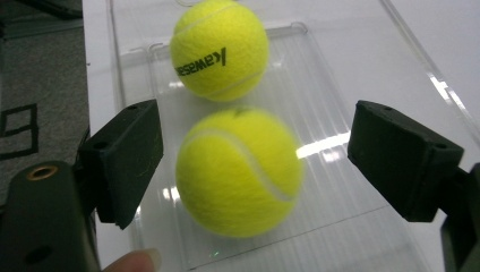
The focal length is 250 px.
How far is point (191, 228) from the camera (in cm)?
16.2
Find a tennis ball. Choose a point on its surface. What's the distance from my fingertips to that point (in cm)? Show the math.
Where the fingertips would meet: pixel (250, 125), depth ~ 10.8 cm
Tennis ball: pixel (219, 42), depth ~ 14.1 cm
Forward = object depth - fingertip depth = 14.1 - 10.8 = 3.3 cm
Right of the fingertips ~ -1.7 cm
Down from the fingertips ~ -4.9 cm
Total distance = sqrt(forward**2 + right**2 + down**2) = sqrt(3.3**2 + (-1.7)**2 + (-4.9)**2) = 6.1 cm
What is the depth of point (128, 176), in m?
0.077
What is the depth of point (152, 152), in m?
0.093
